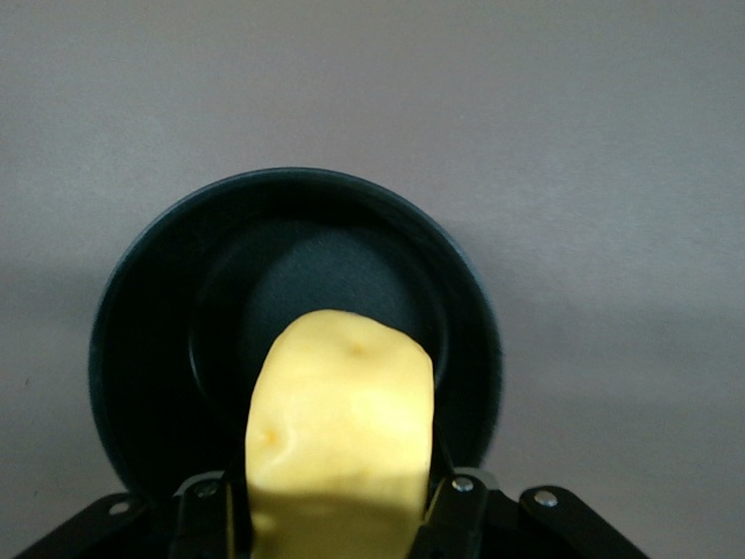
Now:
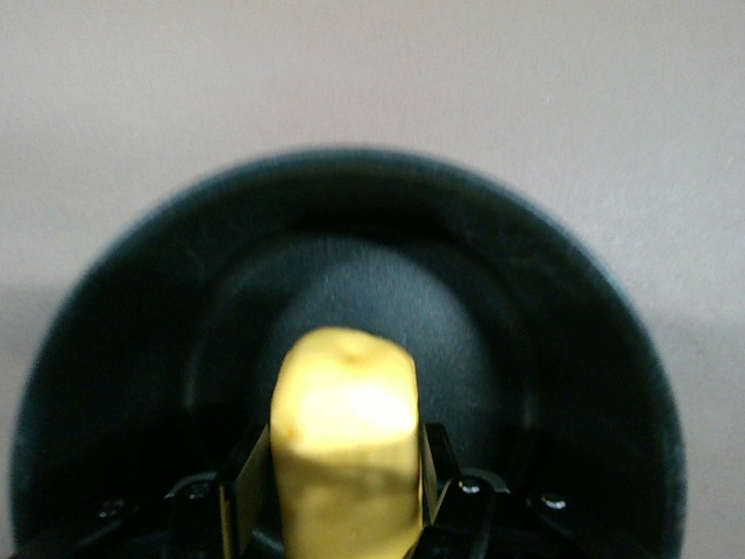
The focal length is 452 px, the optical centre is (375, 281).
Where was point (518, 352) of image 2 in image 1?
[435, 306]
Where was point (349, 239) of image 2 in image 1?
[311, 222]
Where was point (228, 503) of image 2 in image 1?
on the gripper
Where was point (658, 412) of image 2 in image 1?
[489, 334]
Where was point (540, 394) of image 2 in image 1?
[450, 336]
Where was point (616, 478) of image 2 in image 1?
[476, 381]
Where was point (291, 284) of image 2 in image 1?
[268, 255]
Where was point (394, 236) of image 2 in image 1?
[344, 220]
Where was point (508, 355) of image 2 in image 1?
[428, 308]
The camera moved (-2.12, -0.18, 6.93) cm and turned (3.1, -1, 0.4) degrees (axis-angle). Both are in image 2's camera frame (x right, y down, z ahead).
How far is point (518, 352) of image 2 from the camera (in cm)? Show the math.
Same point in image 1: (435, 306)
Lens distortion: small
Without the rotation = (435, 306) rotated by (-3.1, 1, -0.4) degrees = (444, 330)
Shift in x = 444 - 518 = -74 px
Pixels from centre = 444 - 375 = 69 px
Depth = (focal length × move right - pixels from centre × move ahead) / shift = (452 × (-2.12) - 69 × 6.93) / (-74) = (-958.24 - 478.17) / (-74) = -1436.41 / (-74) = 19.4 cm
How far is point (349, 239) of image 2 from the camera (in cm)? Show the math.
Same point in image 1: (311, 222)
Lens distortion: small
Without the rotation = (311, 222) rotated by (-3.1, 1, -0.4) degrees = (319, 247)
Shift in x = 319 - 349 = -30 px
Pixels from centre = 319 - 375 = -56 px
Depth = (focal length × move right - pixels from centre × move ahead) / shift = (452 × (-2.12) - (-56) × 6.93) / (-30) = (-958.24 - (-388.08)) / (-30) = -570.16 / (-30) = 19.0 cm
